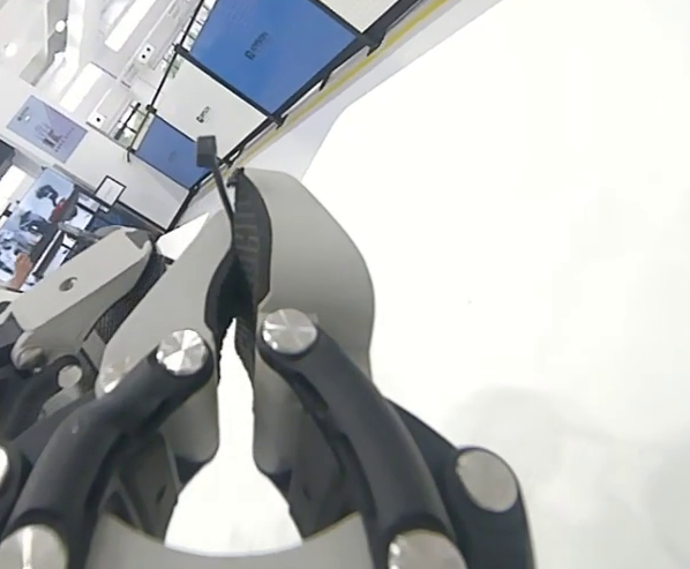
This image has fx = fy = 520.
What's the range from the camera to point (571,332)? Round it. Don't use digits.
twenty-four centimetres
Tell me which of point (379,221) and point (364,120) sits nearer to the lens.
point (379,221)
What's the spatial distance between point (571,332) and point (474,111)? Round it. Don't use digits.
twenty-one centimetres
How far does point (379,221) sit from point (364,120)? Round it. Don't use digits.
nineteen centimetres
Looking at this photo, would you say point (474,111) is nearer to the camera than point (82,462)? True or false?
false
Checking: how far is point (170,368) from my camera right now? Round it. Don't use digits.
eight centimetres
